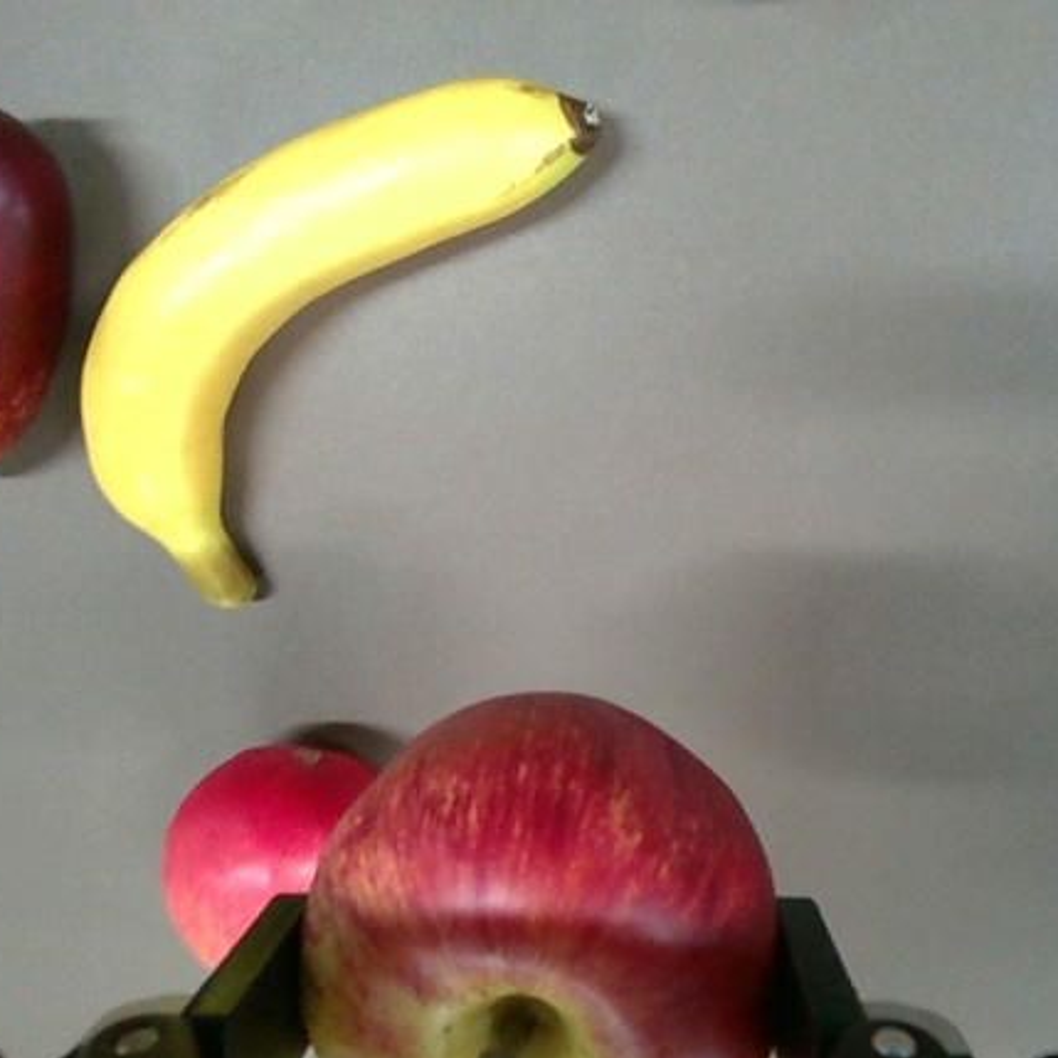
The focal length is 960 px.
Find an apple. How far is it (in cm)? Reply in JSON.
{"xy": [541, 901], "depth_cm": 12.3}
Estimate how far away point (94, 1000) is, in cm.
40.0
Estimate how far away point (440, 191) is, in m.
0.248
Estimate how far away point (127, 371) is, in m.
0.271
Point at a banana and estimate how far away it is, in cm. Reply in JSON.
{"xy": [410, 173], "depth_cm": 24.6}
